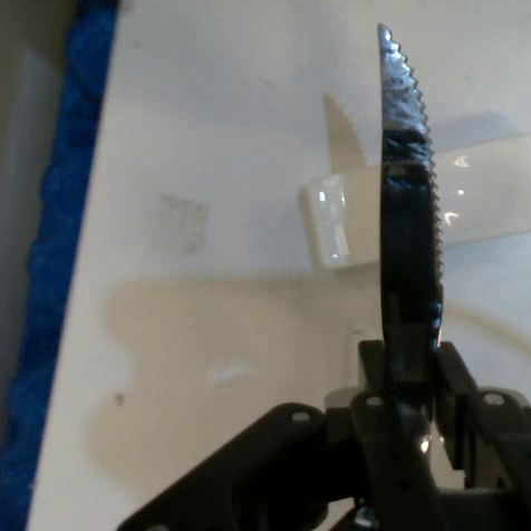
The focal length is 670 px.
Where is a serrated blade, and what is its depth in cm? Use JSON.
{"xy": [411, 286], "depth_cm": 16.6}
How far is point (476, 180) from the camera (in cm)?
21.7
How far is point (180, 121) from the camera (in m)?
0.247
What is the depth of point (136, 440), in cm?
25.4
